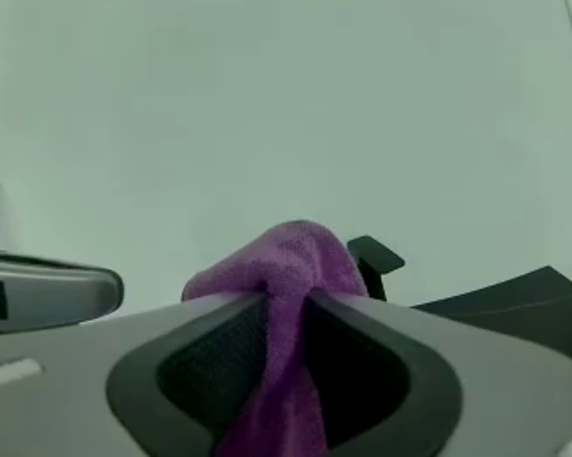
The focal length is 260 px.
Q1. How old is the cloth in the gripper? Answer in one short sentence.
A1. The photo doesn't show how old the cloth is, so I can't tell.

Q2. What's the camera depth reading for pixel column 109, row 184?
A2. The depth is 461 mm.

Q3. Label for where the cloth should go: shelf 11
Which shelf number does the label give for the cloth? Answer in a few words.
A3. Shelf 11

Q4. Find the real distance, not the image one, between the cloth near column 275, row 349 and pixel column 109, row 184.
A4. Close to 497 mm.

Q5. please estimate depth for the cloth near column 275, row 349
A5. Around 119 mm.

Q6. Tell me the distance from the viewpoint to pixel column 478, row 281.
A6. It's 463 mm away.

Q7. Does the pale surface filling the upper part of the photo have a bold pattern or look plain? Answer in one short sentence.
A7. It looks plain, with no bold pattern.

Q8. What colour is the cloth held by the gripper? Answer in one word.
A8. Purple

